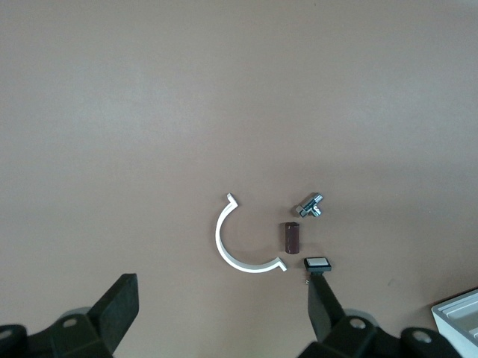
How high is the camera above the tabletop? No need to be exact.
roughly 59 cm
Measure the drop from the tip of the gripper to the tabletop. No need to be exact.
roughly 43 cm
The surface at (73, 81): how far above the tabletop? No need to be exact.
roughly 0 cm
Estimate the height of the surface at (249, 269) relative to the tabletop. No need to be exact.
roughly 2 cm
